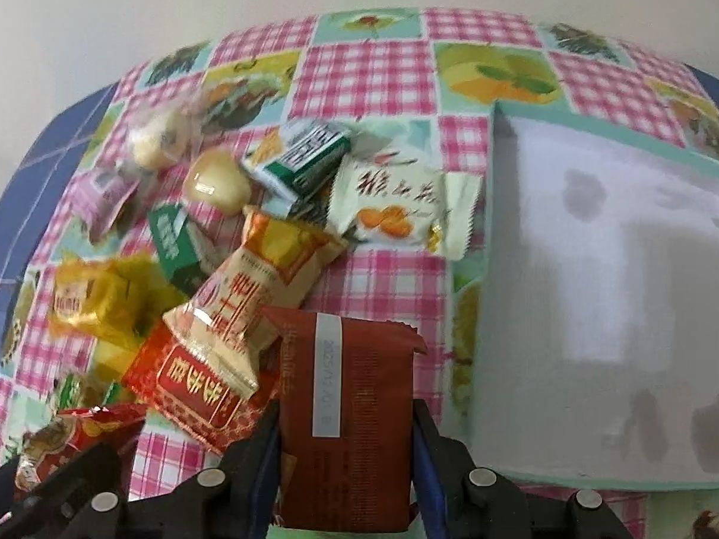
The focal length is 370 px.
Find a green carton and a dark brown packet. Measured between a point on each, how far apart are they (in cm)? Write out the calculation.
Green carton: at (175, 245), depth ≈ 19.1 cm
Dark brown packet: at (344, 417), depth ≈ 10.2 cm
Offset across the image ≈ 11.7 cm
Depth offset = 19.1 - 10.2 = 8.9 cm
Distance = sqrt(offset across the image^2 + depth offset^2) = sqrt(11.7^2 + 8.9^2) = 14.7 cm
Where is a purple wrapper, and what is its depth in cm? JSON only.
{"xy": [107, 195], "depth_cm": 24.5}
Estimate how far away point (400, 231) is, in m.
0.194
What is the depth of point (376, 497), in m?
0.097
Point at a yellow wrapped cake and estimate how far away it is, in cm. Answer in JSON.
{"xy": [98, 298], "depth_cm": 19.4}
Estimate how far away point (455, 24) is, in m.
0.286
